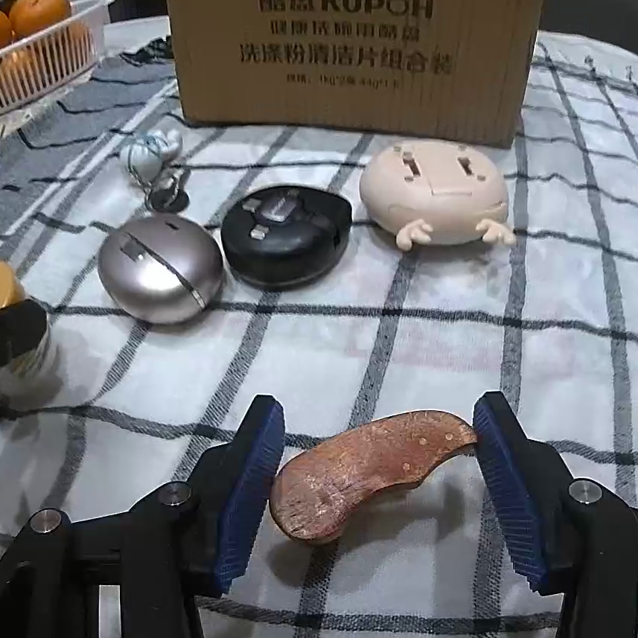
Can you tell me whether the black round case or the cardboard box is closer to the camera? black round case
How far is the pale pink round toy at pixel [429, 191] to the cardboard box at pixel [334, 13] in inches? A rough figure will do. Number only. 5
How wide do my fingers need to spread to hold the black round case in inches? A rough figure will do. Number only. 2
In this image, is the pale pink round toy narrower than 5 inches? Yes.
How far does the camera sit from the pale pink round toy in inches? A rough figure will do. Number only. 7
